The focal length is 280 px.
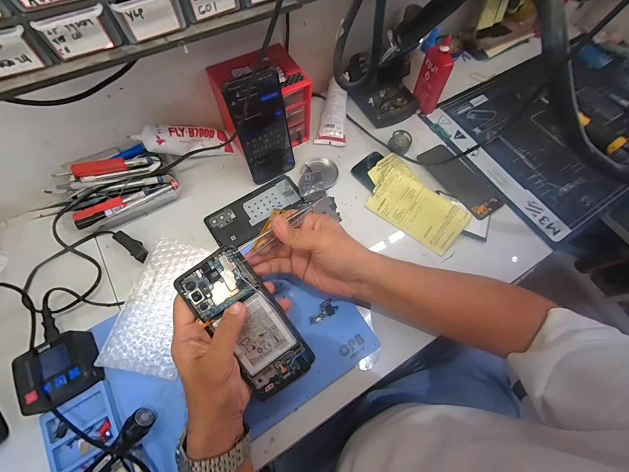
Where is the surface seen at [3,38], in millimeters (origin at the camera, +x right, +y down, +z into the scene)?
(-225, -143, 201)

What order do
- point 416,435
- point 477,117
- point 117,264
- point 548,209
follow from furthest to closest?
point 477,117
point 548,209
point 117,264
point 416,435

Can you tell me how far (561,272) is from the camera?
1.215m

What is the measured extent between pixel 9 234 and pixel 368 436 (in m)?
0.609

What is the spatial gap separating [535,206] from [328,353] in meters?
0.425

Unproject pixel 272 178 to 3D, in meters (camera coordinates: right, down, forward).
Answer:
(-0.071, -0.099, 0.477)

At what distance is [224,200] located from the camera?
1.490ft

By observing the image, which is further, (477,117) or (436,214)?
(477,117)

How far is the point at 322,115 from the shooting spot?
0.526m

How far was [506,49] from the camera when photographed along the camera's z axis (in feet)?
1.932

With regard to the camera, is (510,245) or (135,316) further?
(510,245)

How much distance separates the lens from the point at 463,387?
0.509 m

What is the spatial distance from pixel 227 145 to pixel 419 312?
0.401m

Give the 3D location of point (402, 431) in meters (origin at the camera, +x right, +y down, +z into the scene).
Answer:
(0.115, 0.255, 0.362)

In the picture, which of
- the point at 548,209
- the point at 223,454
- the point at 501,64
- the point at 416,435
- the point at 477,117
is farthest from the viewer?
the point at 501,64

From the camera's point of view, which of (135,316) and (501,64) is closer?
(135,316)

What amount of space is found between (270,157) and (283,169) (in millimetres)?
40

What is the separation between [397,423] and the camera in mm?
386

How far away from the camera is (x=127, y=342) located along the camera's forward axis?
1.108ft

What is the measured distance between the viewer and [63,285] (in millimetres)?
367

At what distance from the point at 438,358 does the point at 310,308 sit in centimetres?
32.9

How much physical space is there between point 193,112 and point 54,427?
0.453m

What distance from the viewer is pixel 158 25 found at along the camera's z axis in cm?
24.0
